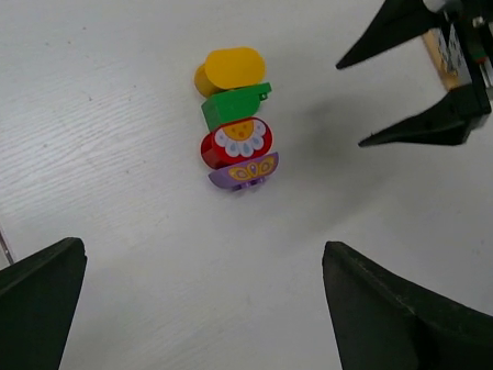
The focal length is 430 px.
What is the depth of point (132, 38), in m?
0.409
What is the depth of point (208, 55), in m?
0.401
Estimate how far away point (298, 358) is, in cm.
43.3
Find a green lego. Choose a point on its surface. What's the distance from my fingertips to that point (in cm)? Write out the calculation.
Where the fingertips would meet: pixel (201, 250), depth ≈ 14.9 cm
Green lego: pixel (233, 104), depth ≈ 40.4 cm
Forward = object depth - fingertip depth = 40.4 - 14.9 = 25.5 cm
Right of the fingertips ≈ 2.1 cm
Down from the fingertips ≈ -10.7 cm
Distance = √(forward² + right² + down²) = √(25.5² + 2.1² + (-10.7)²) = 27.7 cm
